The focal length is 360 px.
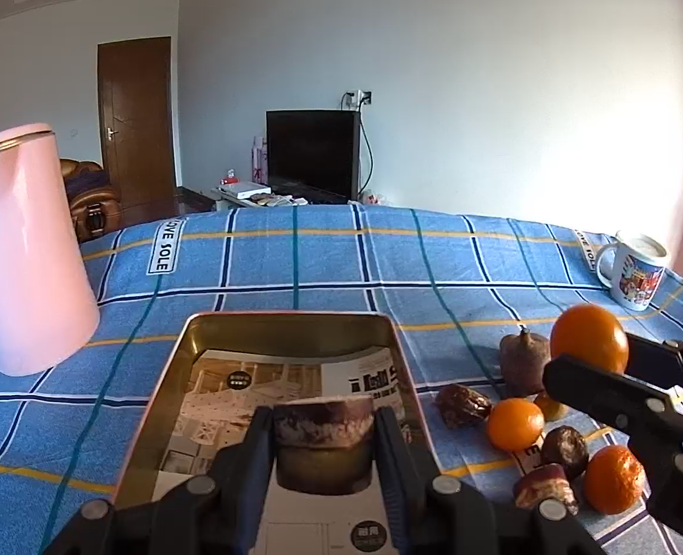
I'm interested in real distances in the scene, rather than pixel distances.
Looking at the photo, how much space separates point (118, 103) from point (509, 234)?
4.327 metres

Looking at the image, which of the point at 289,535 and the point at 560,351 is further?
the point at 289,535

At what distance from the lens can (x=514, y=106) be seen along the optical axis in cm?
113.0

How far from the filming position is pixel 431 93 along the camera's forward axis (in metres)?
1.377

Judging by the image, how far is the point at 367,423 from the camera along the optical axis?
0.339 ft

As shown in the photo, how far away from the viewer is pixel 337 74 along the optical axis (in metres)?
1.740

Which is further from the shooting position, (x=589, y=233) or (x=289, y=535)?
(x=589, y=233)

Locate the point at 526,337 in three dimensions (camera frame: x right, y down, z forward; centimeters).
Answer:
(13.7, 4.0, 23.8)

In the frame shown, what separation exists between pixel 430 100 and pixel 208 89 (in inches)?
97.18

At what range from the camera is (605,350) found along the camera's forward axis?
0.106 meters

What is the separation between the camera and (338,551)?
13.9 cm

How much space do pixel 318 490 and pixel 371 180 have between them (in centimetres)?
178.9

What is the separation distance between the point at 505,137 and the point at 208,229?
3.999ft

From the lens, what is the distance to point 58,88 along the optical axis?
255.1 cm

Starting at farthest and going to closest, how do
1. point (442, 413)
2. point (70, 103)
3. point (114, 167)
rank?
point (114, 167) → point (70, 103) → point (442, 413)

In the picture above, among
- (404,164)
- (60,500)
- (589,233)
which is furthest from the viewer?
(404,164)

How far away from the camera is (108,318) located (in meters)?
0.316

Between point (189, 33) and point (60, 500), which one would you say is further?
point (189, 33)

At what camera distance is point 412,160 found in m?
1.566

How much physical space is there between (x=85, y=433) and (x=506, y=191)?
1.434 meters

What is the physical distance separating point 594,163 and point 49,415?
143.8 centimetres

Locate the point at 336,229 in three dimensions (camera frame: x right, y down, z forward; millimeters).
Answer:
(-6, -58, 433)

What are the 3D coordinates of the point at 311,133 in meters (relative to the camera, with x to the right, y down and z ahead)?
(-0.149, -0.758, 1.770)
